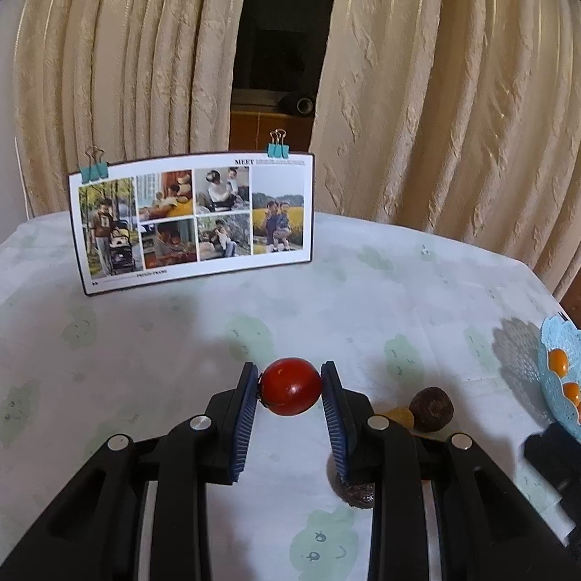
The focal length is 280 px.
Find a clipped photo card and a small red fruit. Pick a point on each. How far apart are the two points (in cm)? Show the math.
Clipped photo card: at (162, 219), depth ≈ 27.4 cm
Small red fruit: at (290, 385), depth ≈ 11.3 cm
Difference in the image plane ≈ 18.5 cm
Depth difference = 27.4 - 11.3 = 16.1 cm
Straight-line distance = sqrt(difference in the image plane^2 + depth difference^2) = sqrt(18.5^2 + 16.1^2) = 24.5 cm
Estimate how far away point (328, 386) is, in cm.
10.4
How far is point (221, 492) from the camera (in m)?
0.15
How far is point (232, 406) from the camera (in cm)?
8.5
